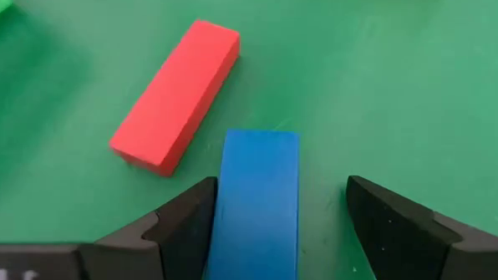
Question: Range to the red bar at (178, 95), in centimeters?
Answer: Approximately 10.8 cm.

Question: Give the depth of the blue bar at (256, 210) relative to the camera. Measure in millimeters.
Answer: Approximately 88 mm.

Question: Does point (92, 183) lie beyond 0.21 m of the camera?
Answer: No.

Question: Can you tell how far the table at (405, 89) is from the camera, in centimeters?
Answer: Approximately 12.2 cm.

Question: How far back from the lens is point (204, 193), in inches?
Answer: Approximately 3.5 in.

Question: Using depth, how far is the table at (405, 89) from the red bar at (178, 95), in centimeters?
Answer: Approximately 10.1 cm.

